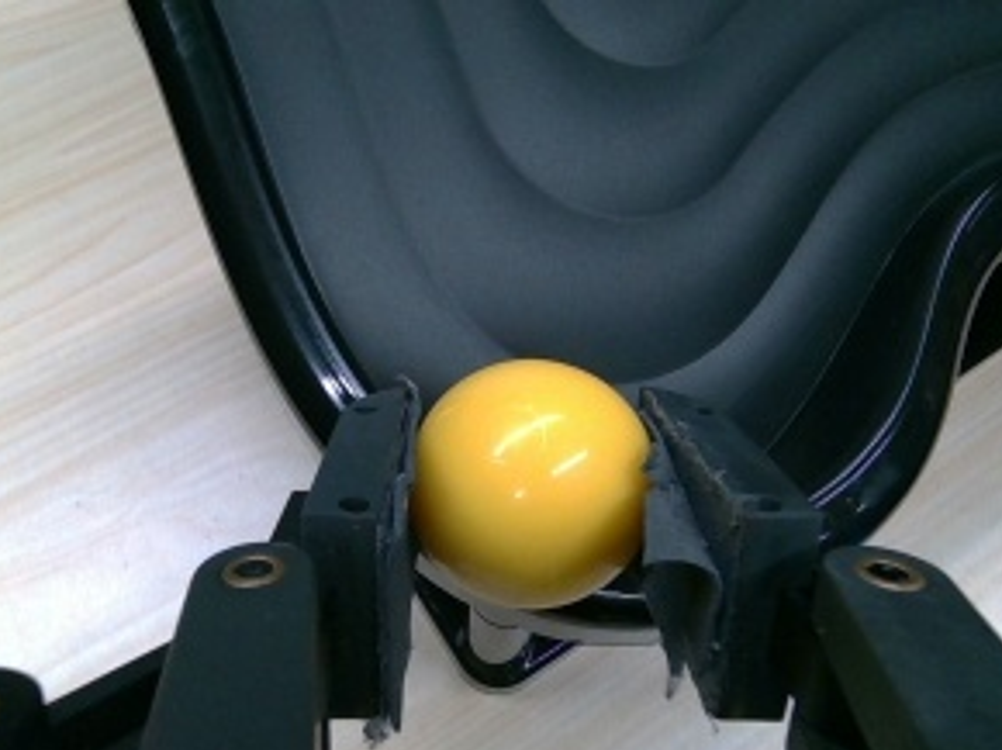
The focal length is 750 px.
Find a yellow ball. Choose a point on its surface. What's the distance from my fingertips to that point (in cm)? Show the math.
Where the fingertips would meet: at (526, 465), depth ≈ 11.4 cm
Yellow ball: at (530, 440), depth ≈ 9.2 cm
Forward = object depth - fingertip depth = 9.2 - 11.4 = -2.2 cm
Right of the fingertips ≈ -0.1 cm
Down from the fingertips ≈ -0.4 cm
Distance = √(forward² + right² + down²) = √((-2.2)² + (-0.1)² + (-0.4)²) = 2.2 cm
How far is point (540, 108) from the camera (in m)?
0.158
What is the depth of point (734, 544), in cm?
7.6
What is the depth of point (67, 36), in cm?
33.4
